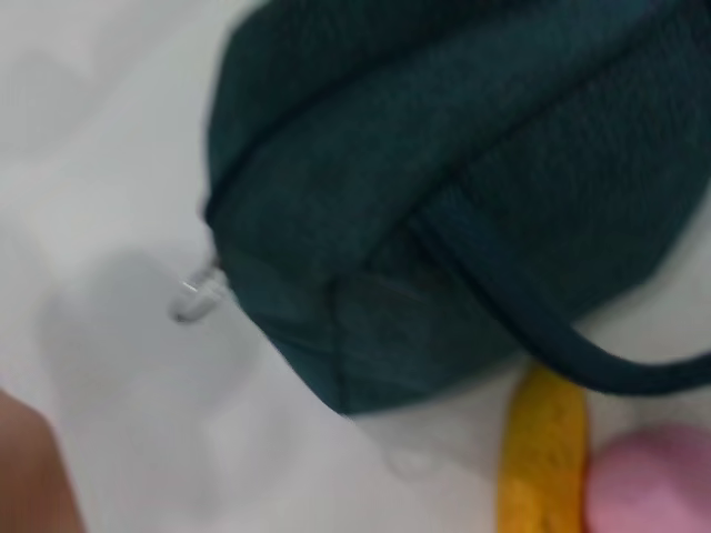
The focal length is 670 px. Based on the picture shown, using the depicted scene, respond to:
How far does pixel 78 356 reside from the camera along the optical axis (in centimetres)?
39.7

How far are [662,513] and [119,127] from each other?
0.420 metres

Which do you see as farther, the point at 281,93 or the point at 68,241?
the point at 68,241

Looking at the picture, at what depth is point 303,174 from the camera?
0.205 meters

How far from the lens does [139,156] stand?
470mm

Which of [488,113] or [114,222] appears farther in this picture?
[114,222]

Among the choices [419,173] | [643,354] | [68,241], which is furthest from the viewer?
[68,241]

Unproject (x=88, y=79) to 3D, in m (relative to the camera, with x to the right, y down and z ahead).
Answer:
(-0.212, -0.147, 0.525)

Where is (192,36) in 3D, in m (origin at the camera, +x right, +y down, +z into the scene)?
(-0.133, -0.182, 0.528)

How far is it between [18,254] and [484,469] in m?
0.327

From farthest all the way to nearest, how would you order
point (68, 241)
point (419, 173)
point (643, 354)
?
1. point (68, 241)
2. point (643, 354)
3. point (419, 173)

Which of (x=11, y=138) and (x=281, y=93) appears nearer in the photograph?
(x=281, y=93)

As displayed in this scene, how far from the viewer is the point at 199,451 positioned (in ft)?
1.161

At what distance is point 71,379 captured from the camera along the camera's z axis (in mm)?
390

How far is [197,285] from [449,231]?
244mm

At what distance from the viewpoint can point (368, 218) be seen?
196 millimetres

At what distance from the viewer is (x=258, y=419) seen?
1.167 feet

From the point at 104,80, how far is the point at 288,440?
331 mm

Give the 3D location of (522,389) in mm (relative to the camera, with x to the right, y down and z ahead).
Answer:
(77, 58, 326)

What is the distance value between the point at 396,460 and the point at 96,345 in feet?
0.629

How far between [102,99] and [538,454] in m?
0.404

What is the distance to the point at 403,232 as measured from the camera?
7.75 inches

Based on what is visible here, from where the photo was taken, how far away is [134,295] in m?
0.411
